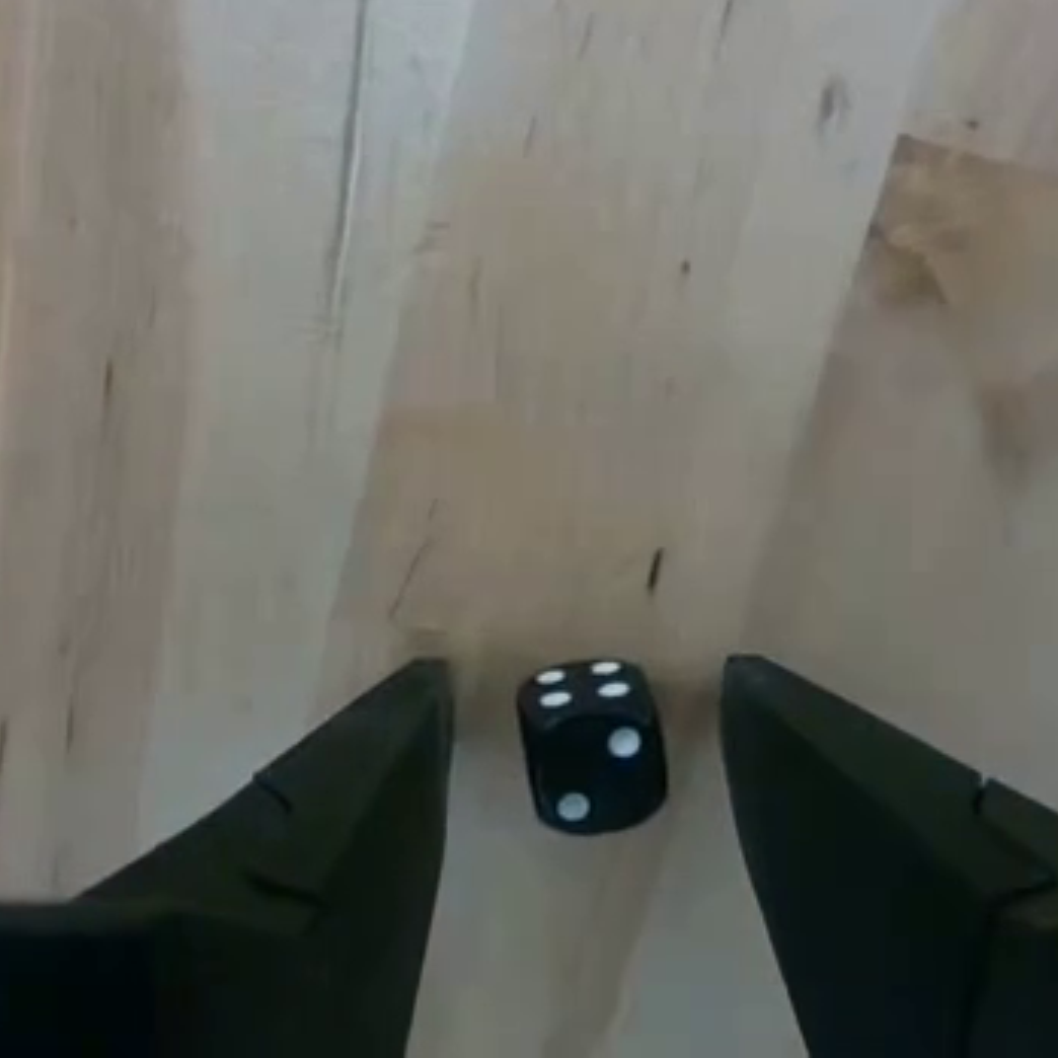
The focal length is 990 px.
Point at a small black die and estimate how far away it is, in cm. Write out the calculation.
Location: (588, 752)
Edge pixels: (579, 661), (608, 832)
Size in the image = sqrt((608 - 579)^2 + (832 - 661)^2) = 173 px
True size: about 1.9 cm
Depth = focal length * true size / size in the image = 990 * 1.9 / 173 = 10.9 cm
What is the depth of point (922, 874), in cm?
6.6
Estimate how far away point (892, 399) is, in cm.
10.6
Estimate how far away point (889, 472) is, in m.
0.108
